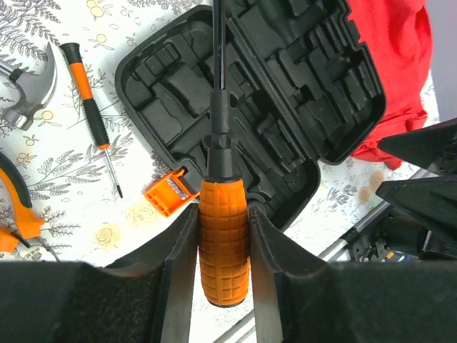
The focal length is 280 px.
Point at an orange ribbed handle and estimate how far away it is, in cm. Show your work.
Pixel: (224, 232)
Endpoints: (224, 183), (224, 306)
Size in pixels = 306 - 183 = 123 px
Physical size ≈ 6.1 cm
Distance from the camera = focal length × physical size / size in pixels = 280 × 6.1 / 123 = 13.9 cm
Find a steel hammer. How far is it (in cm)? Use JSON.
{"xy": [36, 88], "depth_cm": 22.6}
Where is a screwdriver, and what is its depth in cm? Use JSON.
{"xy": [70, 49], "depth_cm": 23.9}
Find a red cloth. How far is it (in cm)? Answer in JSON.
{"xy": [394, 26], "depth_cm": 42.6}
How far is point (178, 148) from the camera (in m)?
0.29
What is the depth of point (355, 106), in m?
0.38
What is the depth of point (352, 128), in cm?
40.4
